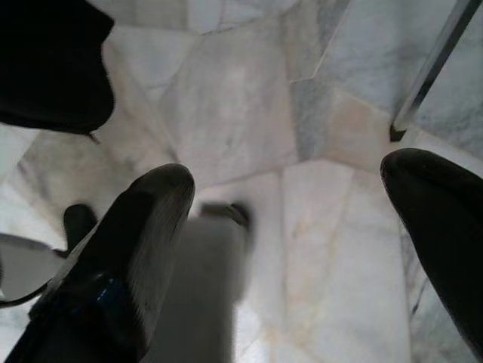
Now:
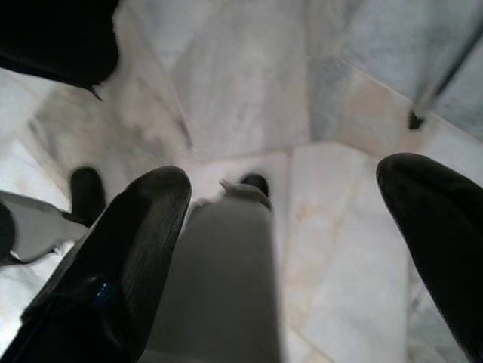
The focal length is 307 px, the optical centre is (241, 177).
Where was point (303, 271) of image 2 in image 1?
[304, 287]
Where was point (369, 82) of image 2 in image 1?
[349, 100]
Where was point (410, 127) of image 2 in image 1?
[392, 140]
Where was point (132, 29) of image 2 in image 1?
[116, 66]
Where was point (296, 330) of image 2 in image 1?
[302, 347]
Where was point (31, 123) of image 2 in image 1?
[20, 165]
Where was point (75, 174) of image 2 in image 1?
[68, 210]
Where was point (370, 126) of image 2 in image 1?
[355, 142]
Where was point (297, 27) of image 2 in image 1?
[276, 53]
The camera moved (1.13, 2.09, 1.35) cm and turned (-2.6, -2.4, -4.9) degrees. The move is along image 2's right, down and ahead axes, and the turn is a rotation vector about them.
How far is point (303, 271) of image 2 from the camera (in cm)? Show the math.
In image 1: (304, 287)
Lens distortion: small
Without the rotation = (304, 287) rotated by (2.6, 2.4, 4.9) degrees = (307, 278)
Shift in y = 278 - 271 = 7 px, too small to triangulate
Depth by eye ≈ 63.0 cm
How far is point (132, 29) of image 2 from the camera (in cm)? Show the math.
In image 1: (116, 66)
Lens distortion: small
Without the rotation = (116, 66) rotated by (2.6, 2.4, 4.9) degrees = (139, 42)
Shift in y = 42 - 29 = 13 px
Pixels from centre = 42 - 177 = -135 px
Depth = (focal length * move down - pixels from centre * move ahead) / shift = (307 * 2.09 - (-135) * 1.35) / 13 = (641.63 - (-182.25)) / 13 = 823.88 / 13 = 63.4 cm
